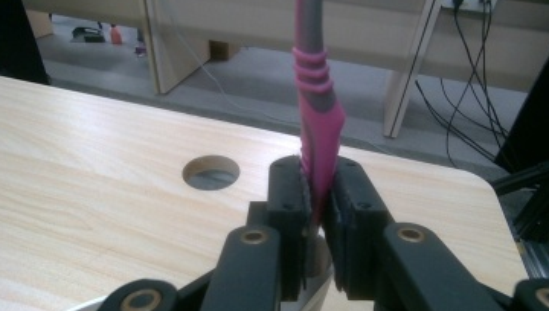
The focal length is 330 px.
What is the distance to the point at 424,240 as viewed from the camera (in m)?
0.066

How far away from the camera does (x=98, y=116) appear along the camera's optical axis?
35.5cm

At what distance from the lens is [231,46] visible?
2142mm

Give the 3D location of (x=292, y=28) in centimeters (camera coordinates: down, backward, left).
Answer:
(-52.4, -137.4, -7.3)

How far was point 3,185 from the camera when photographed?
264 mm

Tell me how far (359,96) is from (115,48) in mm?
1588

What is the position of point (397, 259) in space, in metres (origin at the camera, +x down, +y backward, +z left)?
(0.020, -0.061, -0.023)

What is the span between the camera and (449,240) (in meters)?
0.245

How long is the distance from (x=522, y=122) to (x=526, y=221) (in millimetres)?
330

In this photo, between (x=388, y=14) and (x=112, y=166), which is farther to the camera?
(x=388, y=14)

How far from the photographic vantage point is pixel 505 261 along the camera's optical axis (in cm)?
23.2

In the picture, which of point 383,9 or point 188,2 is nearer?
point 383,9

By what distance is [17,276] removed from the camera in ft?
0.663

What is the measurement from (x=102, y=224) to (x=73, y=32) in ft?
8.319

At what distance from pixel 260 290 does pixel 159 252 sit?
0.188m

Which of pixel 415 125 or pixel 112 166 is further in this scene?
pixel 415 125

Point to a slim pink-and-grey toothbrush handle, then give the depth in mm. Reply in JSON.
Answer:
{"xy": [319, 122], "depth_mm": 79}

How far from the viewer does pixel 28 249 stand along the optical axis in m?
0.218
